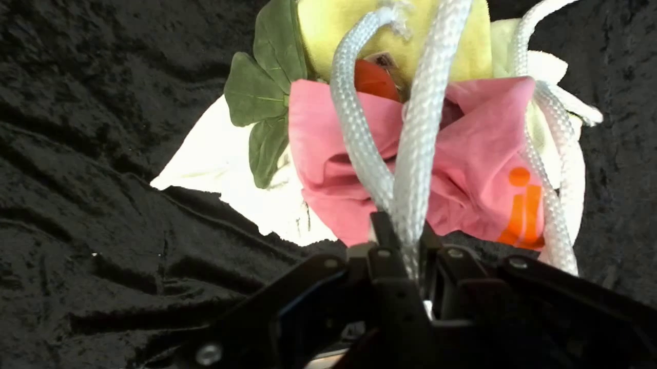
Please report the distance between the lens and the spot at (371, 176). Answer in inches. approx. 6.5 inches
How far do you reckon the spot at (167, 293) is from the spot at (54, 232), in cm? approx. 14.2 centimetres
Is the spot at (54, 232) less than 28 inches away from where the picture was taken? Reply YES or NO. YES
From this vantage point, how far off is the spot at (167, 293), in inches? approx. 18.0 inches
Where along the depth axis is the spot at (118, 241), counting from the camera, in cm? approx. 43.4 centimetres
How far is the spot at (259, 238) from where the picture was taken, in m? approx. 0.432 metres
